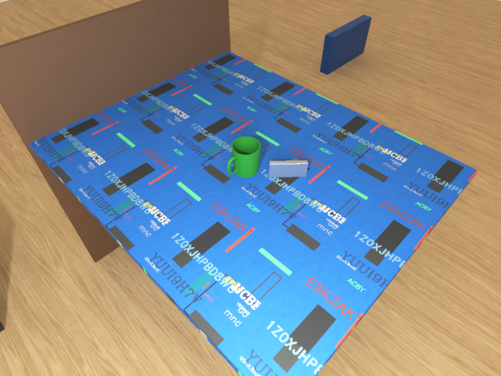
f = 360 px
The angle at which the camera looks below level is 47 deg.
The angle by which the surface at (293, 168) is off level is 90 deg.
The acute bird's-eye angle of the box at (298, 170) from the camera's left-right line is 1 deg.
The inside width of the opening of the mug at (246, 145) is 3.2 inches.
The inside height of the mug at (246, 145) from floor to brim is 3.5 inches.
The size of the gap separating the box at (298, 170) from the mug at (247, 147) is 1.2 inches.
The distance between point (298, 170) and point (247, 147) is 6.8 inches.
